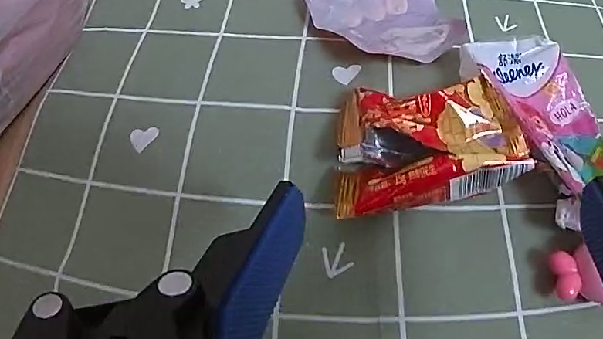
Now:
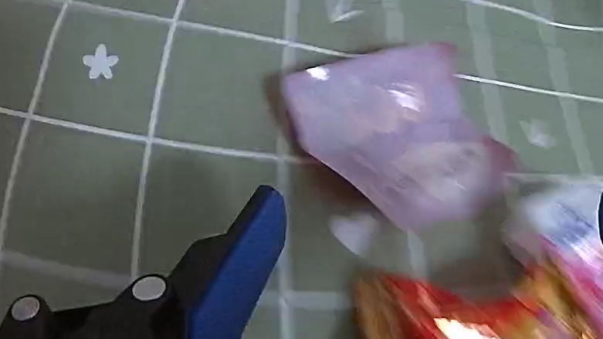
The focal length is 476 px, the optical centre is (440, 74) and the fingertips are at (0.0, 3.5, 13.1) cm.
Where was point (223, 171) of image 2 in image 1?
[265, 46]
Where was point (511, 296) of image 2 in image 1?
[444, 93]
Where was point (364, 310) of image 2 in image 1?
[344, 113]
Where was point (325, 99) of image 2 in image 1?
[332, 0]
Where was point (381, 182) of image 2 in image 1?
[368, 43]
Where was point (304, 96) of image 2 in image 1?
out of view
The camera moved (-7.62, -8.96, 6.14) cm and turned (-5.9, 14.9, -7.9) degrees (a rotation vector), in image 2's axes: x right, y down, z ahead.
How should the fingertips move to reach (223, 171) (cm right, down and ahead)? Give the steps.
Same point in image 1: (265, 46)
Lens distortion: large, but it mostly cancels out here
With the camera's turn undone = (265, 46) rotated by (5.9, -14.9, 7.9) degrees = (112, -49)
Disparity in y = -49 - 171 = -220 px
Pixels from centre = -49 - 74 = -123 px
Depth = (focal length * move down - pixels from centre * move ahead) / disparity = (476 * (-8.96) - (-123) * 6.14) / (-220) = (-4264.96 - (-755.22)) / (-220) = -3509.74 / (-220) = 16.0 cm
Right of the camera ~ -7.9 cm
Down from the camera ~ 3.6 cm
Offset = (right, down, depth) - fingertips = (-7.9, 3.6, 16.0) - (0.0, 3.5, 13.1) = (-7.9, 0.1, 2.9) cm
Would closing now pinch that exact spot? no
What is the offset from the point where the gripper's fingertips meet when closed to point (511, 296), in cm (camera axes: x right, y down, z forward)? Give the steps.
Same point in image 1: (444, 93)
Lens distortion: large, but it mostly cancels out here
With the camera's turn undone = (444, 93) rotated by (5.9, -14.9, 7.9) degrees = (319, 35)
Disparity in y = 35 - 296 = -261 px
Pixels from centre = 35 - 74 = -39 px
Depth = (focal length * move down - pixels from centre * move ahead) / disparity = (476 * (-8.96) - (-39) * 6.14) / (-261) = (-4264.96 - (-239.46)) / (-261) = -4025.5 / (-261) = 15.4 cm
Right of the camera ~ 2.5 cm
Down from the camera ~ 7.8 cm
Offset = (right, down, depth) - fingertips = (2.5, 7.8, 15.4) - (0.0, 3.5, 13.1) = (2.5, 4.3, 2.3) cm
Would closing now pinch that exact spot? no
